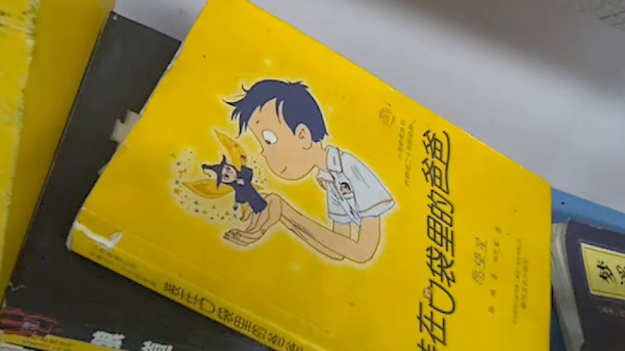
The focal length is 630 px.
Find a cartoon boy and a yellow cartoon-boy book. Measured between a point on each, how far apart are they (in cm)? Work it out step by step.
Cartoon boy: at (278, 108), depth ≈ 29.9 cm
Yellow cartoon-boy book: at (291, 198), depth ≈ 27.6 cm
Gap in the image plane ≈ 3.9 cm
Depth gap = 29.9 − 27.6 = 2.3 cm
Total distance = √(gap in the image plane² + depth gap²) = √(3.9² + 2.3²) = 4.5 cm
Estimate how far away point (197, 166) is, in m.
0.261
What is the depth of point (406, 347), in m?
0.265
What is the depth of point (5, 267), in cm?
20.1
